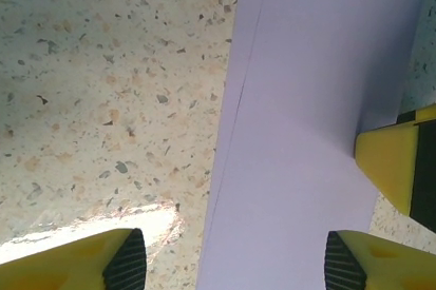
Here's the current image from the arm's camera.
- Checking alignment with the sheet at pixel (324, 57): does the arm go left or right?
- Right
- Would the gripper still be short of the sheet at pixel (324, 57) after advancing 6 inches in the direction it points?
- No
